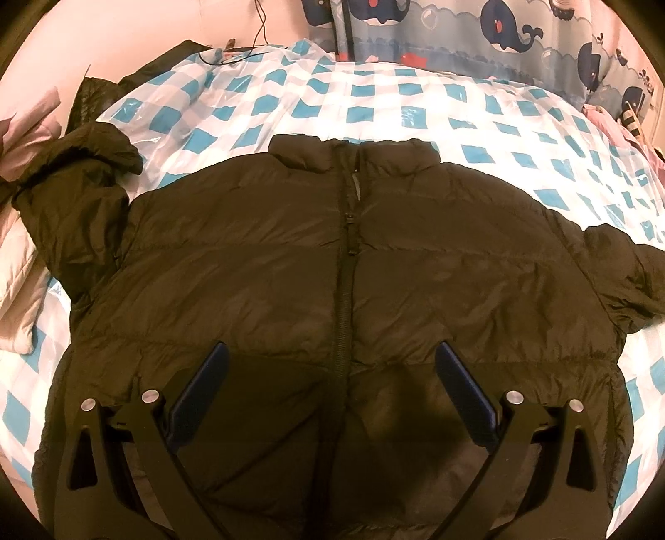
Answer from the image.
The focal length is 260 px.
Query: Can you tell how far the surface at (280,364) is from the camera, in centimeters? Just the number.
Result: 16.3
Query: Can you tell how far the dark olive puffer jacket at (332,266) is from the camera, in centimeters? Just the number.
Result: 21.7
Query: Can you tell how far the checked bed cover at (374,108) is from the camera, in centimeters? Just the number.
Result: 45.9
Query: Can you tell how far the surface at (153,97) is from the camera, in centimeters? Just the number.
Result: 32.9
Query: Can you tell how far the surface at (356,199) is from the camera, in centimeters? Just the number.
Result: 28.7
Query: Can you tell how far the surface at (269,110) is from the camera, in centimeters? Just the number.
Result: 43.7
